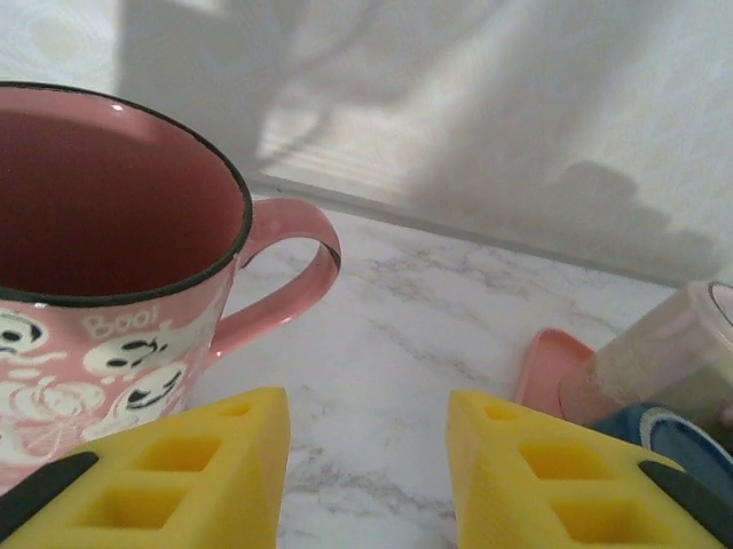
If a text caption were centered exactly between the pink mug seen at (97, 313) and the handle seen at (278, 217), on which side of the caption would the pink mug seen at (97, 313) be: right or left?
Options: right | left
=> left
If the image were spun half a turn in its own plane, would the handle seen at (278, 217) lie to the left or right of the pink mug seen at (97, 313)?
Options: right | left
=> left
If this scene were split into depth-ordered layers for compositing, would the layer for the pink mug seen at (97, 313) sit above the layer for the handle seen at (278, 217)?
Options: no | yes
=> yes
Pulled directly away from the camera, would the pink mug seen at (97, 313) lead the way ahead of the handle seen at (278, 217)?
Options: yes | no
=> no
